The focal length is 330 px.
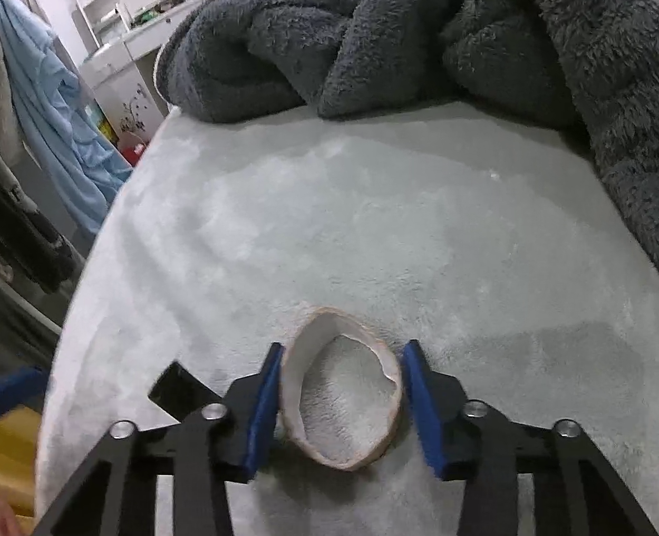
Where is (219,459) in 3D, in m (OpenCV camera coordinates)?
(-0.027, 0.046, 0.065)

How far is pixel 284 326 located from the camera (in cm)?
14.2

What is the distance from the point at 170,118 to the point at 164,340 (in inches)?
16.51

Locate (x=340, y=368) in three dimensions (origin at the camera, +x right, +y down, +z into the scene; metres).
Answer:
(0.004, 0.039, 0.123)

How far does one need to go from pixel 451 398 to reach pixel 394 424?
0.087 feet

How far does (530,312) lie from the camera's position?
0.377 ft

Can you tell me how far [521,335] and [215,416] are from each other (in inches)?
4.42

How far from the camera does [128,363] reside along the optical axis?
15.0 cm

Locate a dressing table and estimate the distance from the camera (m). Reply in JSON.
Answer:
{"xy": [134, 36], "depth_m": 0.988}

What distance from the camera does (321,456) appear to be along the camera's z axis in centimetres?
9.6

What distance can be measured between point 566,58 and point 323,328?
18.5 cm

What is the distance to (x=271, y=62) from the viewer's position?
249 millimetres

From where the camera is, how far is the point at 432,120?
8.75 inches

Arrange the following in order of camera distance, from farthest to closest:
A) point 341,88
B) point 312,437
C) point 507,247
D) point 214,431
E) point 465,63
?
point 341,88, point 465,63, point 507,247, point 312,437, point 214,431

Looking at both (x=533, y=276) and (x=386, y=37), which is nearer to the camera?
(x=533, y=276)

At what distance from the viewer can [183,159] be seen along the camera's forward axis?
29.0 centimetres

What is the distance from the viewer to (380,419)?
0.350 feet

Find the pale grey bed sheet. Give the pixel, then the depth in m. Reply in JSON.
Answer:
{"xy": [345, 226], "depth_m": 0.171}

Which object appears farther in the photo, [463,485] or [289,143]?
[289,143]
